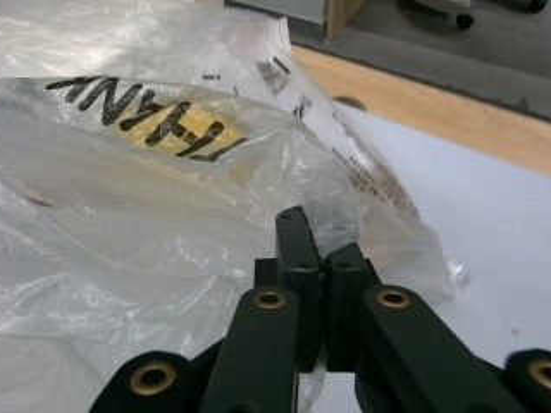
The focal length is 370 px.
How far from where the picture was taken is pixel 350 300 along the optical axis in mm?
78

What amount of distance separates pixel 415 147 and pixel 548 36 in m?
1.56

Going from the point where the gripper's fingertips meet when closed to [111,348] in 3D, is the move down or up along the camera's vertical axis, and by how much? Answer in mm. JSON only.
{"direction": "down", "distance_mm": 72}

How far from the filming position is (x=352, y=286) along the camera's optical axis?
7.8 centimetres

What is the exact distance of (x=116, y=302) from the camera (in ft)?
0.68

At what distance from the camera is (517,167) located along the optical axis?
1.082 feet

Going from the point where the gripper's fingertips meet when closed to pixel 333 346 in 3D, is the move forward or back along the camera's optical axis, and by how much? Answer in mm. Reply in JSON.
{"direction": "back", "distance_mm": 34}

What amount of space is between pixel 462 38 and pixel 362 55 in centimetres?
40.5

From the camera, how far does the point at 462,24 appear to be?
1.51 metres

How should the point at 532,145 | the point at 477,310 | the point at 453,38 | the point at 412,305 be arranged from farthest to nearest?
the point at 453,38
the point at 532,145
the point at 477,310
the point at 412,305

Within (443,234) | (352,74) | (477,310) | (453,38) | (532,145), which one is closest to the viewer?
(477,310)

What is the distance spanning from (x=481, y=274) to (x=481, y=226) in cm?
4.3

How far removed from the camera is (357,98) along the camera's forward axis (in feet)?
1.39

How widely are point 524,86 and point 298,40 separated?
844 millimetres

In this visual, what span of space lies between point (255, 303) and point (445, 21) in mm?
1827

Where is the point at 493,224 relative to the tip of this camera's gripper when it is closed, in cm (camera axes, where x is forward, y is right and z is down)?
(18.5, 16.6, 0.6)

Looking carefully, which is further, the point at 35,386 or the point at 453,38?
the point at 453,38

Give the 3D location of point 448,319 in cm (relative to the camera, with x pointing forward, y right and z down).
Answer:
(25.6, 11.8, 7.7)

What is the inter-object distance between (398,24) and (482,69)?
408 mm

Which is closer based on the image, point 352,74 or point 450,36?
point 352,74

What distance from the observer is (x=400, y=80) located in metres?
0.44

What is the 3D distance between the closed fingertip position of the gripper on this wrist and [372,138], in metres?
0.27

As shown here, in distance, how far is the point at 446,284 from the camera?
0.26m

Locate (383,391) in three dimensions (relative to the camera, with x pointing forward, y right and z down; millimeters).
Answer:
(65, 19, 32)

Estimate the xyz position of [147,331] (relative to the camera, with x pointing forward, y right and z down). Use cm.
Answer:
(20.4, -7.1, 6.9)

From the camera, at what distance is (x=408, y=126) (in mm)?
394

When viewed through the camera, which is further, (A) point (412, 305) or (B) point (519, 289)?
(B) point (519, 289)
